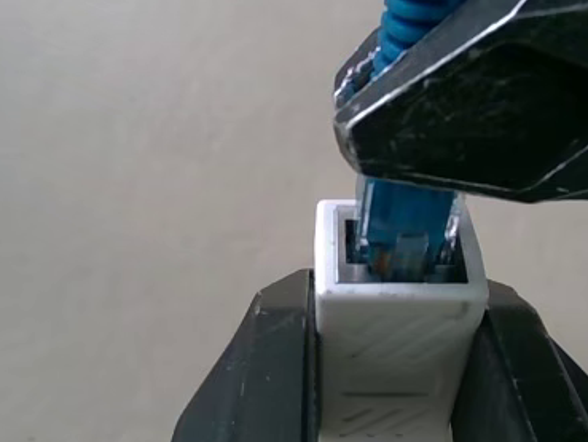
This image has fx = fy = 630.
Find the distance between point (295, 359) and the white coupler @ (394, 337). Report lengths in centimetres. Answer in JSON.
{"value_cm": 1.5}
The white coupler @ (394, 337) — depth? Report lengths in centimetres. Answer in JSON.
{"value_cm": 7.7}
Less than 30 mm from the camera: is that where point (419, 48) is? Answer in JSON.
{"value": false}
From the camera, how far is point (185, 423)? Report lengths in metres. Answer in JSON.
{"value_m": 0.066}
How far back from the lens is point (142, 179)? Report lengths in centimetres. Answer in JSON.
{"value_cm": 12.7}
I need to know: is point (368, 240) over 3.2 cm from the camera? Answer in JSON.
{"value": true}
